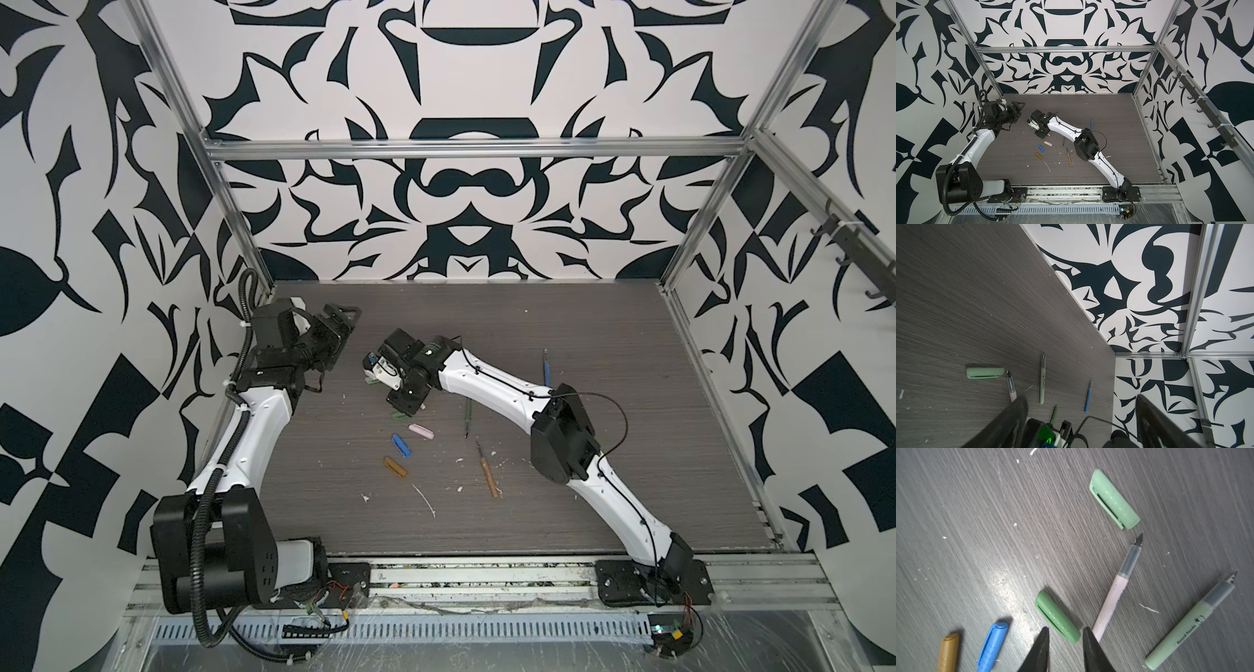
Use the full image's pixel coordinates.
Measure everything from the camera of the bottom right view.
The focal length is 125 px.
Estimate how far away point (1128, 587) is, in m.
0.130
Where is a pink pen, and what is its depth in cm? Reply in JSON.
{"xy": [1114, 597], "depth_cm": 12.0}
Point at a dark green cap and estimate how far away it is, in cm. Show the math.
Location: (1058, 616)
Edges: (1037, 594), (1077, 641)
Span in the image = sqrt((1077 - 1037)^2 + (641 - 594)^2) = 62 px
Actual span ≈ 5.8 cm
Depth = focal length * actual span / span in the image = 125 * 5.8 / 62 = 11.7 cm
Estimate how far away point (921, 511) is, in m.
0.125
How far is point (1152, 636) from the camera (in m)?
0.134
